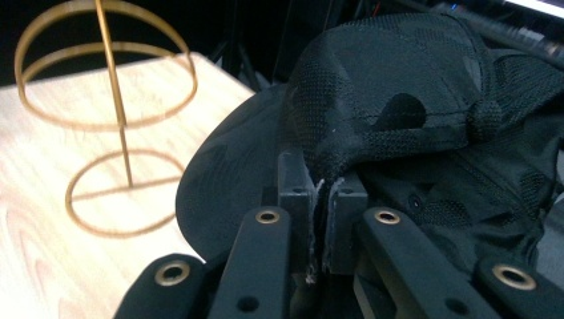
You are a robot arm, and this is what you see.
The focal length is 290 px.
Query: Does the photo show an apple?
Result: No
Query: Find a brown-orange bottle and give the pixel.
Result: I can't tell, because I don't see any brown-orange bottle.
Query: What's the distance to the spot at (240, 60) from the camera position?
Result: Depth: 1724 mm.
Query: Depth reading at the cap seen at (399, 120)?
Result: 90 mm or so.
